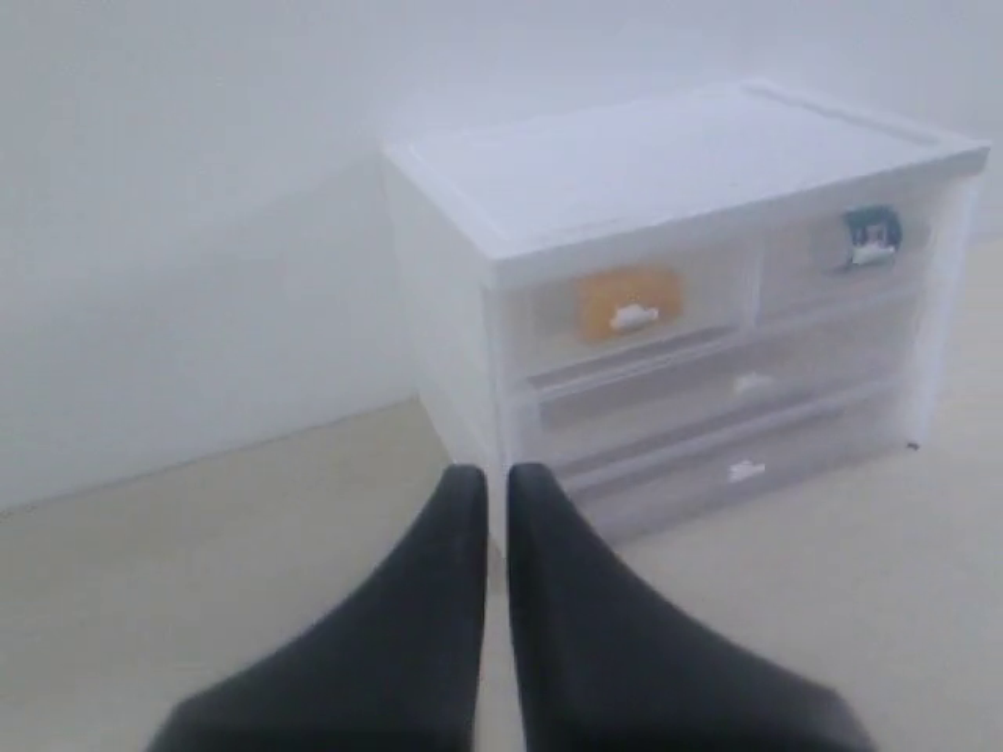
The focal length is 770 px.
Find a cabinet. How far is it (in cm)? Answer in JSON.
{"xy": [690, 157], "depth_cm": 51.6}
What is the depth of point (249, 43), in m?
0.530
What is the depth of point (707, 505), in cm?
56.3
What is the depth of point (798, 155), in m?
0.501
